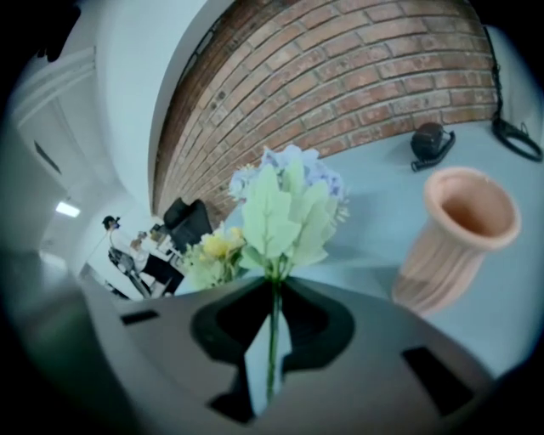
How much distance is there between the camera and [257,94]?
0.367m

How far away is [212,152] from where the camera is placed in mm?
643

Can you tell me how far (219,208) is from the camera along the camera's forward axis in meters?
1.066

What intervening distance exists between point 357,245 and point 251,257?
151mm

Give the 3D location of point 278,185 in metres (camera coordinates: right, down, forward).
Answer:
(0.002, -0.023, 0.108)

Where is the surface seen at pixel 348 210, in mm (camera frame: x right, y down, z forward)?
(136, -4, 217)

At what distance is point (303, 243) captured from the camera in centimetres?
10.5

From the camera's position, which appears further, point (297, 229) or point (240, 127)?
point (240, 127)

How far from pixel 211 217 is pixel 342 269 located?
4.504 ft

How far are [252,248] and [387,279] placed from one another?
158mm

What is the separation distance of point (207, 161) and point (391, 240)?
35.12 inches

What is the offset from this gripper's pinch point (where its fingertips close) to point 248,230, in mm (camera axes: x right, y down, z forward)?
(-17, -37, 4)

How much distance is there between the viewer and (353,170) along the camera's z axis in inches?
11.64

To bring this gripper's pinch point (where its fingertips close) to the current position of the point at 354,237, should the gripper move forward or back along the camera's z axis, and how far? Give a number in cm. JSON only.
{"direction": "forward", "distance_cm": 7.0}

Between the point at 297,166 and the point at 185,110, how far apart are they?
800 mm

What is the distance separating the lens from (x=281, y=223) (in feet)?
0.338

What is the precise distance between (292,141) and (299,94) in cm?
17.2

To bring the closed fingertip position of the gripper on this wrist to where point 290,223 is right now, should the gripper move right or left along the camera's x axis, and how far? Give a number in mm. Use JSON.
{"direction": "right", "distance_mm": 19}

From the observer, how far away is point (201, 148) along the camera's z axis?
0.648m

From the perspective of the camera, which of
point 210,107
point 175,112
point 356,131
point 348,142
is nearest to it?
point 356,131

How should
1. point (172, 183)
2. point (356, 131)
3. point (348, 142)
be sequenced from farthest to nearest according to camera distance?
point (172, 183), point (348, 142), point (356, 131)

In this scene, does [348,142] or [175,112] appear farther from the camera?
[175,112]

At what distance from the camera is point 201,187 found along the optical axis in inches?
37.42

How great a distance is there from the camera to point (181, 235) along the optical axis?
0.972m

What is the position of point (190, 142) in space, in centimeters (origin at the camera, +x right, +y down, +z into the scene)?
(-52.0, -43.3, 63.9)

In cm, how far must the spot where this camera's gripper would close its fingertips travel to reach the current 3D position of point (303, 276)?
9.8

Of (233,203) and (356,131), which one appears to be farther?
(233,203)
